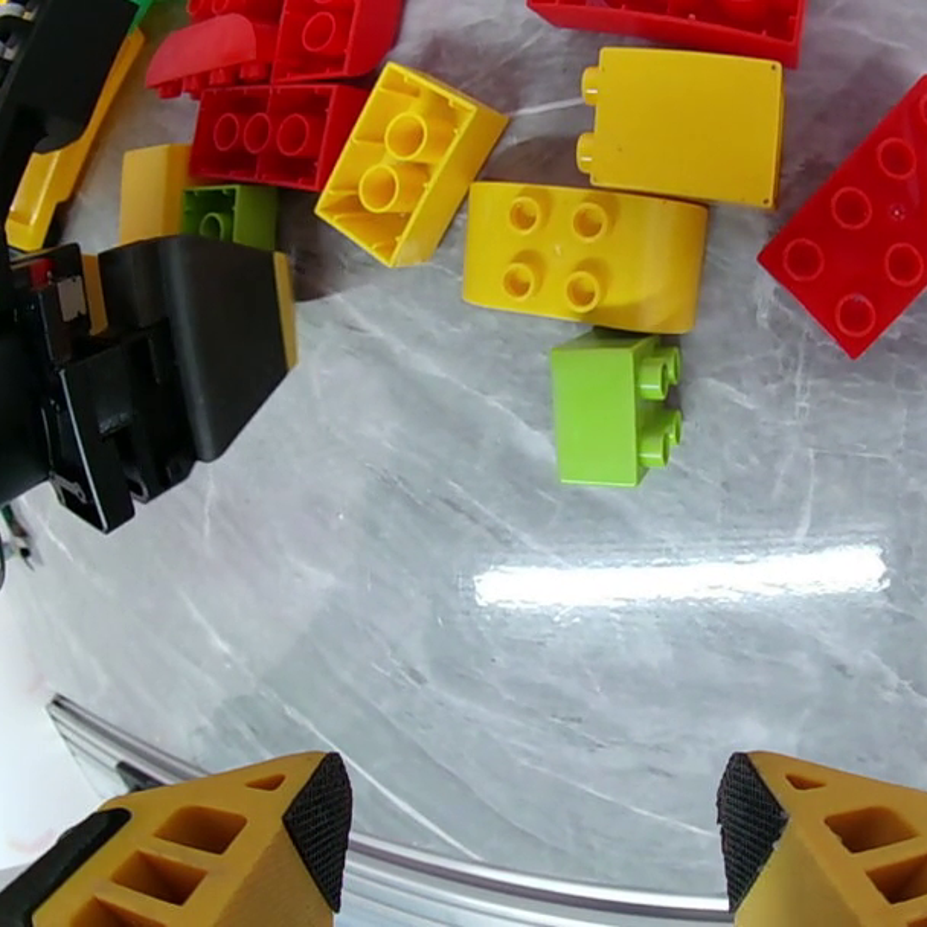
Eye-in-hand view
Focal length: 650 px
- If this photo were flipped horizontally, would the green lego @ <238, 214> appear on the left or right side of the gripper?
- right
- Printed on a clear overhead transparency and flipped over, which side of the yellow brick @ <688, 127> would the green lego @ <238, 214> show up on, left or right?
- right
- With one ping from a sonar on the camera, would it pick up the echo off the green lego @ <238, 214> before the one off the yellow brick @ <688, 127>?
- no
